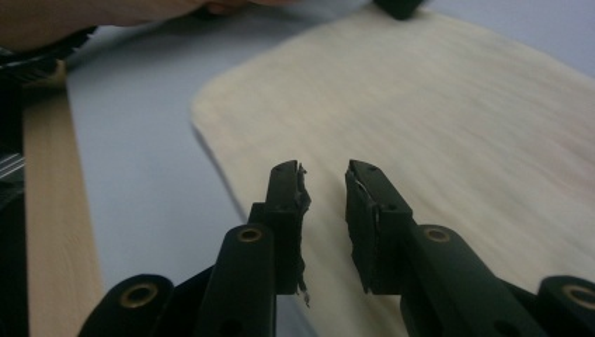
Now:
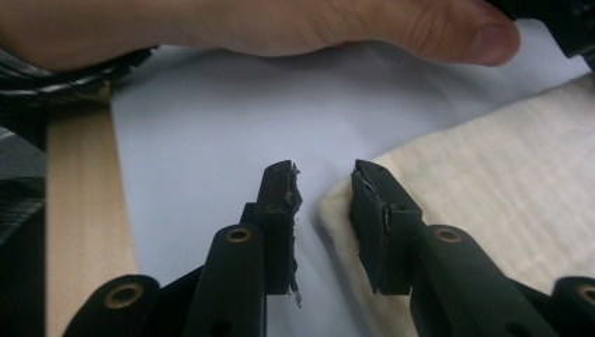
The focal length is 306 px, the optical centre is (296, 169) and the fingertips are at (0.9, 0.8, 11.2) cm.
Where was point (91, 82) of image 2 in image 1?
[45, 58]
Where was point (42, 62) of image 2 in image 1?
[5, 43]
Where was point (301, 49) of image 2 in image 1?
[182, 10]
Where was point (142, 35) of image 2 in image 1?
[72, 15]
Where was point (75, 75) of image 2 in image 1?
[31, 54]
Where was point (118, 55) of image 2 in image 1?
[62, 37]
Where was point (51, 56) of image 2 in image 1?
[9, 37]
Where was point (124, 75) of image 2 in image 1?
[70, 54]
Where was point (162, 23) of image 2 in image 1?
[80, 1]
